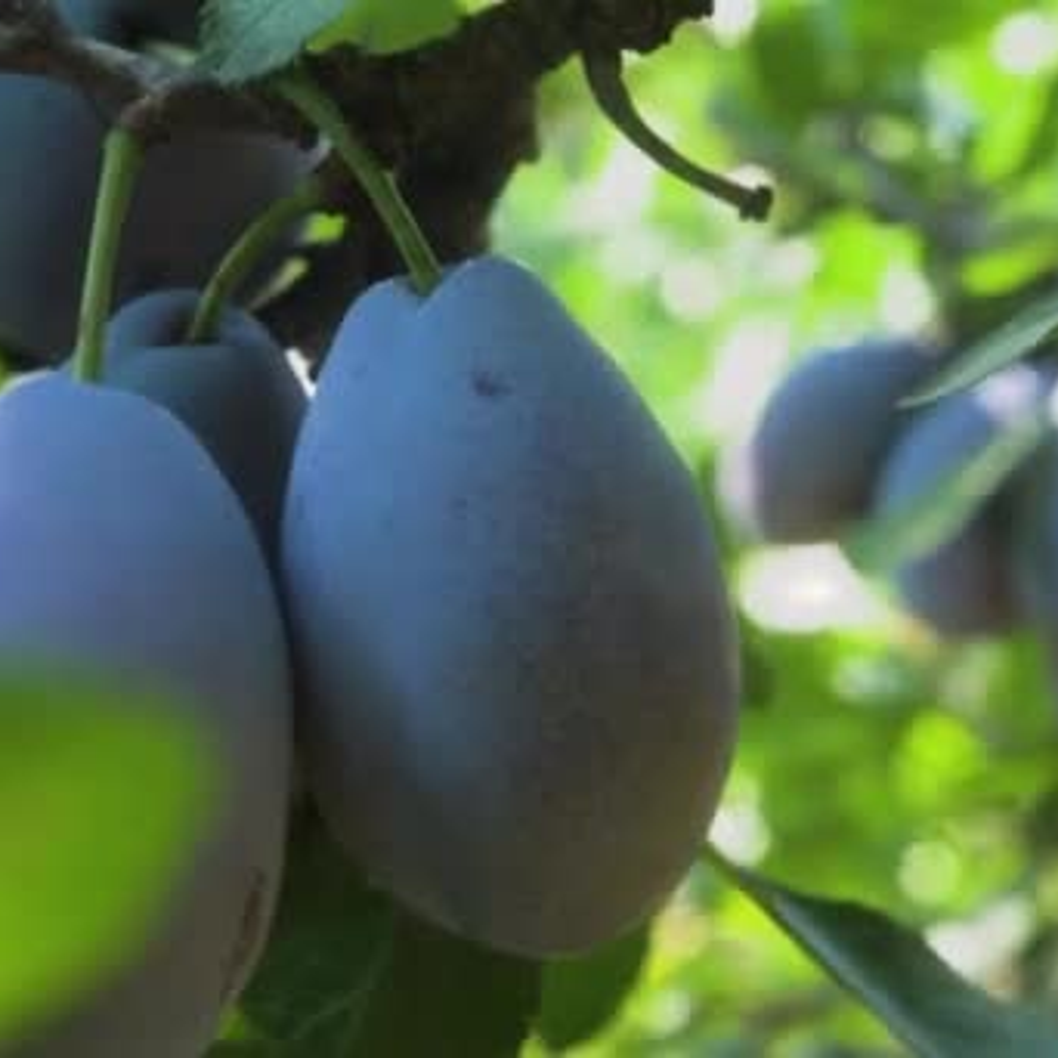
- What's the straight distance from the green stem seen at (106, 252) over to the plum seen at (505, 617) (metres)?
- around 0.051 m
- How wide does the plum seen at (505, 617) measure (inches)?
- around 1.3 in
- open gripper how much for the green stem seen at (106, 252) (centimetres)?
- around 0.2 cm
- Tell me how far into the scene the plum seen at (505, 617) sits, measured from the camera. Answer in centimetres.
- around 31.1 cm
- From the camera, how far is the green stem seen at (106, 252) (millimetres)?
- around 335 mm
